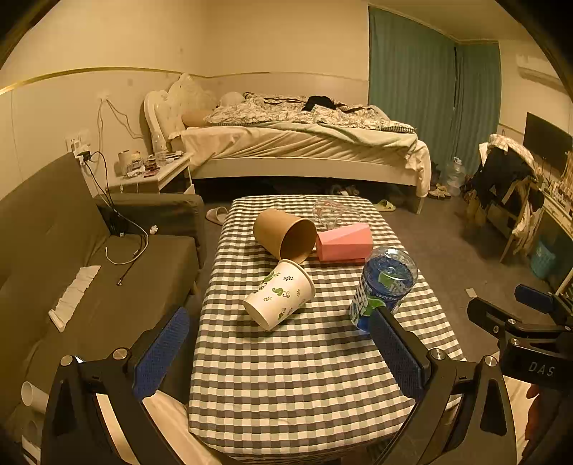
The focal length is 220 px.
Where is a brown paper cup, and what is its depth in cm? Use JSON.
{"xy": [279, 234], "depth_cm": 34.3}
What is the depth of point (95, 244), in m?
0.714
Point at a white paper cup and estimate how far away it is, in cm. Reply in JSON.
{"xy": [287, 288], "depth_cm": 27.3}
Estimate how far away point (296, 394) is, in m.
0.213
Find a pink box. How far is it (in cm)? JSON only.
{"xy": [347, 243], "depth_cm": 36.4}
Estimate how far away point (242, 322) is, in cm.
29.4
